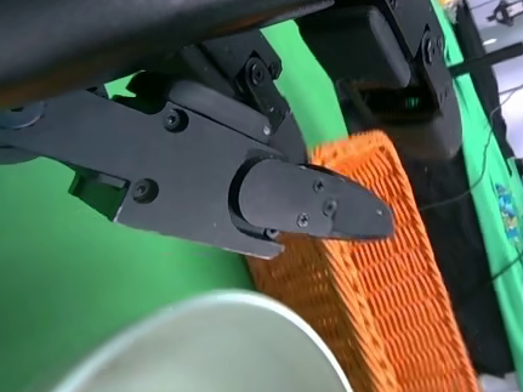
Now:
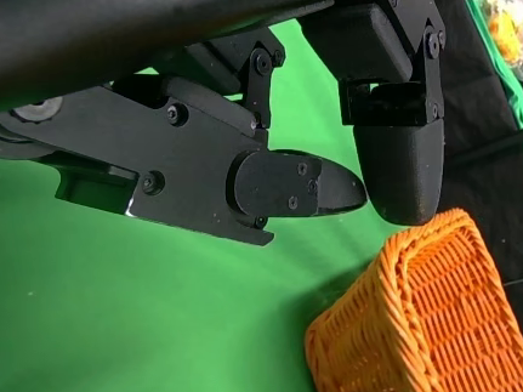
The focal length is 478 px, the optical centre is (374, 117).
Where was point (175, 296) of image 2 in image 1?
hidden
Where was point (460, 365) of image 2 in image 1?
[377, 263]
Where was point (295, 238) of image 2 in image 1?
hidden
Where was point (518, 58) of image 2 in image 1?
[449, 0]
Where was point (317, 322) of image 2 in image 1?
hidden
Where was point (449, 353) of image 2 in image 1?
[368, 254]
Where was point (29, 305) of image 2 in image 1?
[6, 192]
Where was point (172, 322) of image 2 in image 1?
hidden
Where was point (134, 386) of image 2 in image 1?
[99, 262]
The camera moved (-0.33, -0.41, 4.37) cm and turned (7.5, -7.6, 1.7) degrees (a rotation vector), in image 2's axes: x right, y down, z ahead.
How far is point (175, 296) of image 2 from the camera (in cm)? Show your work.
Match in image 1: hidden, so can't triangulate
Depth by eye ≈ 22.1 cm
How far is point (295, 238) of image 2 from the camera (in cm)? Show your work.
Match in image 1: hidden, so can't triangulate
Depth by eye ≈ 31.4 cm
